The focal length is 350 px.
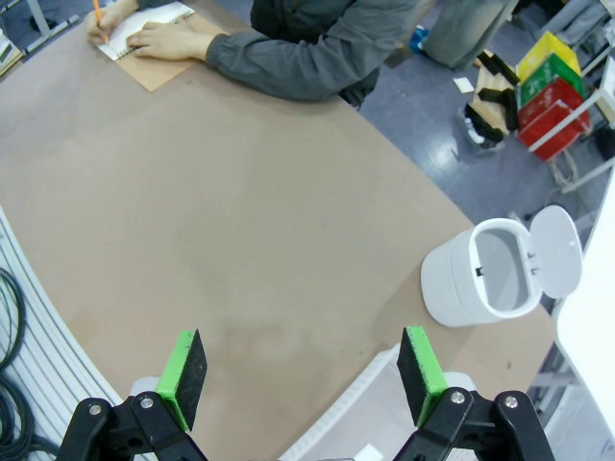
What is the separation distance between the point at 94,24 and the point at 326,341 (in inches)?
28.83

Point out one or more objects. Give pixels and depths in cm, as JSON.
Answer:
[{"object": "paper", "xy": [159, 14], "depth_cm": 59.4}]

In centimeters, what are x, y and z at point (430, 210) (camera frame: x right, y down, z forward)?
(20.5, -5.0, 55.9)

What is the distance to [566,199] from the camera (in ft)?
6.00

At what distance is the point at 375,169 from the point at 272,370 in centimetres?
35.3

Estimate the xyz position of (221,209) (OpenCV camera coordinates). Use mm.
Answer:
(-126, -45, 499)

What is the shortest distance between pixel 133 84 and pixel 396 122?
1450 mm

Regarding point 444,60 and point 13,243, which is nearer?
point 13,243

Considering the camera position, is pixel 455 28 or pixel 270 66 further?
pixel 455 28

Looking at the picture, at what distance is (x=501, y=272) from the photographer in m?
0.48

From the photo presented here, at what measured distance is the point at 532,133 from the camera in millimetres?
1768

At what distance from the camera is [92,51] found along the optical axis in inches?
21.58

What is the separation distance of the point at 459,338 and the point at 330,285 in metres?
0.23

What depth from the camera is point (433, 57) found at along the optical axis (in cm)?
189.1

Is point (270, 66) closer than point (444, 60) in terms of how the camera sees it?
Yes

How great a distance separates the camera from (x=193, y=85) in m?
0.56

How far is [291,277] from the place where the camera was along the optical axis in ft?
1.60

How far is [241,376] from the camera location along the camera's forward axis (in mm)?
438
